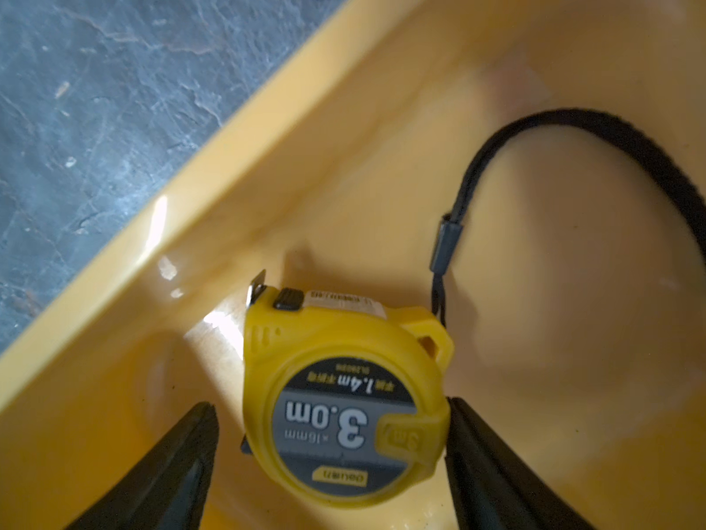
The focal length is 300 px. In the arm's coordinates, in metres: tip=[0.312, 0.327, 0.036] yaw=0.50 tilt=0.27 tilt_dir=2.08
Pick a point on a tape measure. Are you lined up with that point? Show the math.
Tape measure: pixel (346, 411)
Going straight down, the gripper lands at: (328, 426)
Offset right in the picture ≈ 0.005 m
Offset up in the picture ≈ 0.015 m
Picture right, in the arm's axes = (cos(yaw), sin(yaw)) = (cos(0.50), sin(0.50)) = (0.878, 0.479)
Picture up, in the arm's axes = (-sin(yaw), cos(yaw)) = (-0.479, 0.878)
Move = offset right × picture right + offset up × picture up = 0.005 × (0.878, 0.479) + 0.015 × (-0.479, 0.878) = (-0.003, 0.016) m
Goal = tip + move = (0.312, 0.327) + (-0.003, 0.016) = (0.309, 0.343) m
Length of the move = √((-0.003)² + 0.016²) = 0.016 m
Lined up (within 0.02 m)? 0.016 < 0.02, so yes
